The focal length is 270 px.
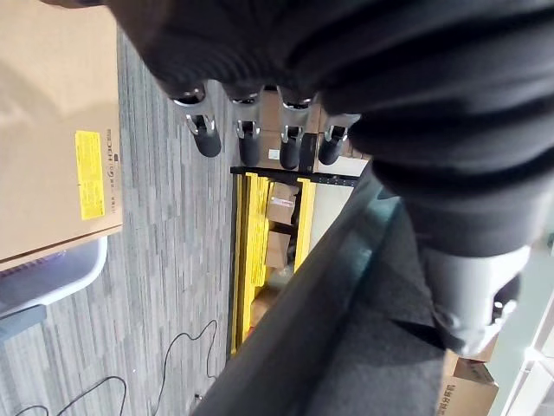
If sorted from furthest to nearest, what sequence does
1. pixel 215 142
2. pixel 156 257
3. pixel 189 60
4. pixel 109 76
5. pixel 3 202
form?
1. pixel 156 257
2. pixel 109 76
3. pixel 3 202
4. pixel 215 142
5. pixel 189 60

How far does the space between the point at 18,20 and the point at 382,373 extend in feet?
1.28

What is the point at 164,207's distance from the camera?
128.9cm

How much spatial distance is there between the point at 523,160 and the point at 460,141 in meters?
0.02

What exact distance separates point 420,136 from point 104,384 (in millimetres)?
1447

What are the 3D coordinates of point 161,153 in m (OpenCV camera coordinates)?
(-0.544, -0.315, 1.213)

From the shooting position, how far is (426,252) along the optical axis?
106 mm

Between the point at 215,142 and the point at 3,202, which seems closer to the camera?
the point at 215,142

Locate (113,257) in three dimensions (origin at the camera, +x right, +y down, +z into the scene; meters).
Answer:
(-0.657, 0.133, 1.052)

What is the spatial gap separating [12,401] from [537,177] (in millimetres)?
1226

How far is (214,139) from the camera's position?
18.3 centimetres

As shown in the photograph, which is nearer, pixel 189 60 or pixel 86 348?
pixel 189 60

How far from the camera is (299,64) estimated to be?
0.241 ft

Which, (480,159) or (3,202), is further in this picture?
(3,202)

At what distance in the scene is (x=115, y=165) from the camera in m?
0.38

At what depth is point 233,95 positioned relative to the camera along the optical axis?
12.8 centimetres

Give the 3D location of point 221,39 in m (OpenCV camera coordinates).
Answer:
(-0.017, -0.050, 0.073)

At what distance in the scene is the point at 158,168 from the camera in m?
1.21

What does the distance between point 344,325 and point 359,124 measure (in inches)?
3.69

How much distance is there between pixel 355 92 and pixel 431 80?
17 mm

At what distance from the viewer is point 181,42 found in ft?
0.25

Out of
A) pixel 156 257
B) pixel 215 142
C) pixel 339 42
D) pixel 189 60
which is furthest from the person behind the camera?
pixel 156 257

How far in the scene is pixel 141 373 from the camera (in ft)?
4.33
